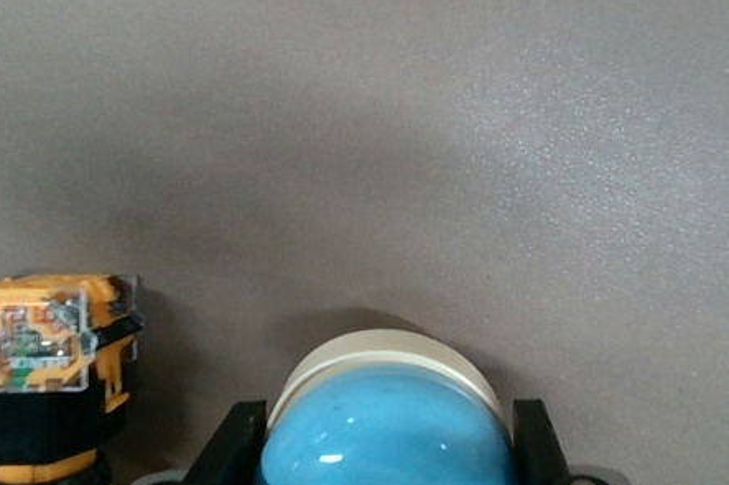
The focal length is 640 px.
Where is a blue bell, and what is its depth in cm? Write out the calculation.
Position in the image: (389, 474)
Edges: (260, 458), (512, 458)
Size in the image = 512 - 260 = 252 px
Actual size ≈ 5.3 cm
Depth = focal length × actual size / size in the image = 640 × 5.3 / 252 = 13.5 cm
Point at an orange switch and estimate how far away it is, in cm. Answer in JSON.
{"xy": [32, 385], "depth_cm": 14.0}
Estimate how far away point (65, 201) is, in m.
0.17
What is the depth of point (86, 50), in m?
0.17
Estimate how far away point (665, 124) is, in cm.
17.0
